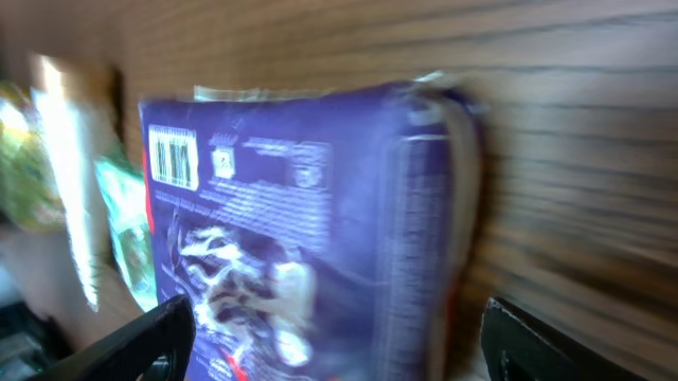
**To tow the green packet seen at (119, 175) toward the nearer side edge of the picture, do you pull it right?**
No

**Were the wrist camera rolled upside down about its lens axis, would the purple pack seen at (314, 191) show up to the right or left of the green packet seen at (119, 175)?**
Left

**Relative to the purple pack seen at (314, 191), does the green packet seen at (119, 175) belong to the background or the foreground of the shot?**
The background

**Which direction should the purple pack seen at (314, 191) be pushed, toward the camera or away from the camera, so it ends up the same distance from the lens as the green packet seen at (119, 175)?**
Away from the camera

